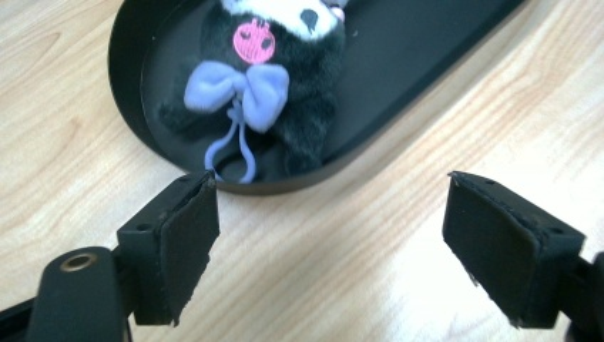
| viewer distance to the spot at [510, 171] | 16.8 cm |
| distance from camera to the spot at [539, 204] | 16.3 cm |
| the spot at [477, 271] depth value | 8.1 cm |
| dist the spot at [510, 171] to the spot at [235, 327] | 16.7 cm |
